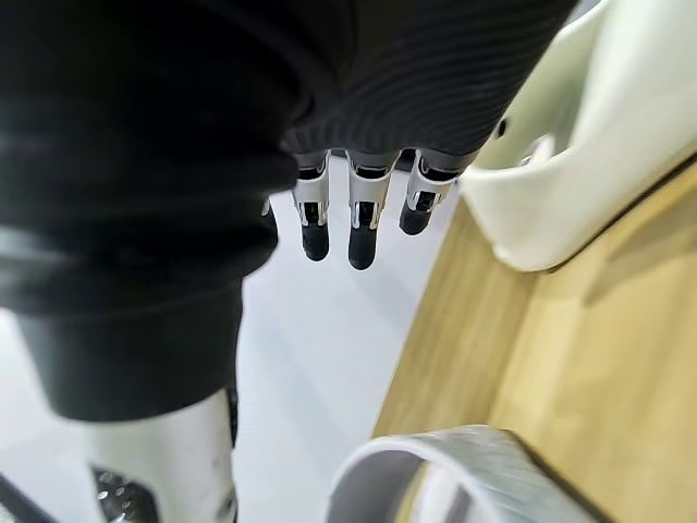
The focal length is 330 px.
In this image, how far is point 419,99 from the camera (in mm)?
70

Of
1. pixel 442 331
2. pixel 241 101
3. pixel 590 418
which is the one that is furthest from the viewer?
pixel 442 331

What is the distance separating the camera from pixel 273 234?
0.208 ft

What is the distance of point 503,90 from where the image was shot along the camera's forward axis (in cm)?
6.8

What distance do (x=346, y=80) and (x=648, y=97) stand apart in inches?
4.84

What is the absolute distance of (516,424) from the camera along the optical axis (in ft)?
0.45

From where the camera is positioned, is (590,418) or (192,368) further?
(590,418)

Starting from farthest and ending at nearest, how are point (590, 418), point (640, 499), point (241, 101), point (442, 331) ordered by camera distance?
point (442, 331) > point (590, 418) > point (640, 499) > point (241, 101)

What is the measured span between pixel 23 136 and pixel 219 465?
63 millimetres

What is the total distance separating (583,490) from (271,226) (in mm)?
171

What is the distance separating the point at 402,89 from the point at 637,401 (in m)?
0.15

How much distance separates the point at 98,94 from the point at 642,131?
0.17 metres

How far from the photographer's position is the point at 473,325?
0.813ft

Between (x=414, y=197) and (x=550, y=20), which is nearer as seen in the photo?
(x=550, y=20)

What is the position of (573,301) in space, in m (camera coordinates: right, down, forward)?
(0.129, 0.014, 0.181)

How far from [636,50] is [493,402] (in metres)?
0.21

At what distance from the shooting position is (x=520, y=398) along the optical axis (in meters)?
0.15

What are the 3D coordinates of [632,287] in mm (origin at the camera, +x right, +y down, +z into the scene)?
(132, 5, 147)

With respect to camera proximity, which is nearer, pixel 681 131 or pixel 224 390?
pixel 224 390

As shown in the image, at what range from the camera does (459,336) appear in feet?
0.83

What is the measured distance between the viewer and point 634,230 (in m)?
0.15

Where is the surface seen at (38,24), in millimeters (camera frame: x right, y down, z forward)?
(-30, -25, 32)

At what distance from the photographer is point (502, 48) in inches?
2.28
